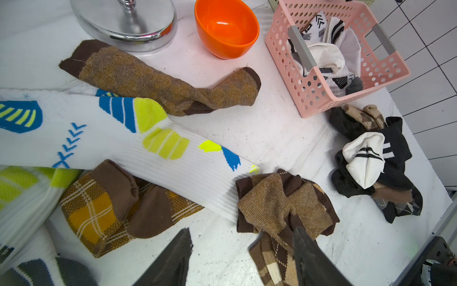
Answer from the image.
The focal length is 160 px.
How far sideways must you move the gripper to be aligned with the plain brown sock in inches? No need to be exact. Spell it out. Left: four inches
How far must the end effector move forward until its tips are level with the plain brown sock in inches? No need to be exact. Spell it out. Six inches
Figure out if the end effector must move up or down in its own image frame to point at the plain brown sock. Up
